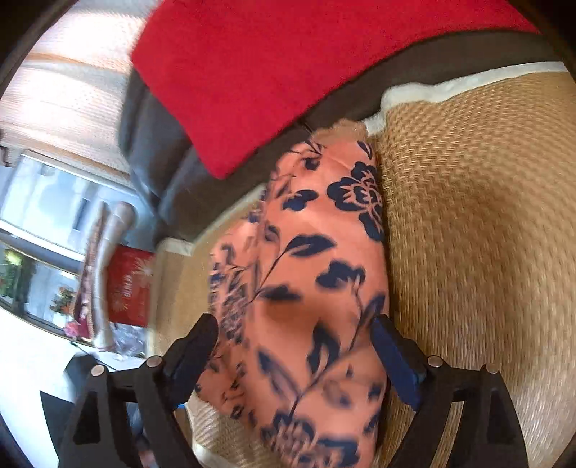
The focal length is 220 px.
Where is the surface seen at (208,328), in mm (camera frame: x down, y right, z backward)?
(37, -38, -94)

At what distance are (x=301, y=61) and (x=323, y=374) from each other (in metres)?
0.280

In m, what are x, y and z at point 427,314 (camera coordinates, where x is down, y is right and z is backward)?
(0.041, 0.088, -0.117)

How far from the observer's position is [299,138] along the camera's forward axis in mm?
260

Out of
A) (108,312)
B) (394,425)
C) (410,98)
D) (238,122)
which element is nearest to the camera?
(394,425)

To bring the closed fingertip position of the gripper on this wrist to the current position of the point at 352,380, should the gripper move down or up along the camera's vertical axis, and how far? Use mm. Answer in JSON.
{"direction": "down", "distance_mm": 33}

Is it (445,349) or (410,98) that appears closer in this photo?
(445,349)

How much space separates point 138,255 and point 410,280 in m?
0.679

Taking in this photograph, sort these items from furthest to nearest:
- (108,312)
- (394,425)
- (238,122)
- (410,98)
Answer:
(108,312)
(238,122)
(410,98)
(394,425)

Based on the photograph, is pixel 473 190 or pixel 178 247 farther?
pixel 178 247

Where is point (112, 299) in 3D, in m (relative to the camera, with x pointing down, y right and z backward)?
(0.148, -0.528, -0.483)

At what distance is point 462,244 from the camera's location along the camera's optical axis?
4.39 inches

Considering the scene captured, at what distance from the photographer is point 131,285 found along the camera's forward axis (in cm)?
52.8

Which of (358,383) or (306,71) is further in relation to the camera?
(306,71)

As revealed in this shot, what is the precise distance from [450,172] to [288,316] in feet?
0.507

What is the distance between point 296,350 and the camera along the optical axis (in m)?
0.112

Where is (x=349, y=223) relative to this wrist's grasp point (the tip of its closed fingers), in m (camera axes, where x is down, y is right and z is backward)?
(-0.053, 0.036, -0.005)

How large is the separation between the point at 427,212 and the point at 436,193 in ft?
0.057

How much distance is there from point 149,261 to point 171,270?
0.091m

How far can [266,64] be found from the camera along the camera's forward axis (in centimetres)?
19.0

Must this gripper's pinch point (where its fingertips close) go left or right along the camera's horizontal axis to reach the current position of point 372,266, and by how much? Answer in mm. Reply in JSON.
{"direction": "right", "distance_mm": 47}

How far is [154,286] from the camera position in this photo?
22.35 inches

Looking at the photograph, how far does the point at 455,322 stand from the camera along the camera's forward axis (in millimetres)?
101

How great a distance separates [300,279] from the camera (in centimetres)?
12.9

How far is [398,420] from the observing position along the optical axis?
9.5 cm

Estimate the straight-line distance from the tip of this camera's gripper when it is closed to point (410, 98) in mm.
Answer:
229

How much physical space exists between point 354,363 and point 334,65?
0.261 m
